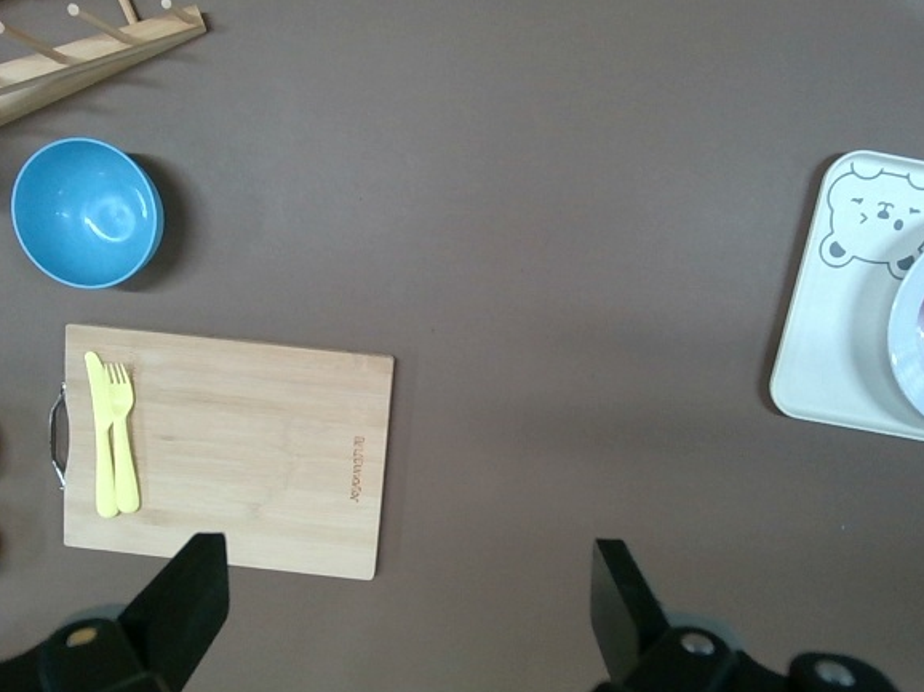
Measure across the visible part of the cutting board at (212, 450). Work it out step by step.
Real span ≈ 32.3 cm
Edge pixels: (69, 436), (384, 468)
Span in pixels = √((384 − 69)² + (468 − 436)²) = 317 px
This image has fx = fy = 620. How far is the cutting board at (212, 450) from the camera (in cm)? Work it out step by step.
Depth = focal length × real span ÷ span in pixels = 620 × 32.3 ÷ 317 = 63.2 cm
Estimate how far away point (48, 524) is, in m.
0.652
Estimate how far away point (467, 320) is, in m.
0.618
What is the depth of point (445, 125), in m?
0.592
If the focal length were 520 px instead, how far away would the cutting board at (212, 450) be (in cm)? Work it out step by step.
Depth = focal length × real span ÷ span in pixels = 520 × 32.3 ÷ 317 = 53.0 cm
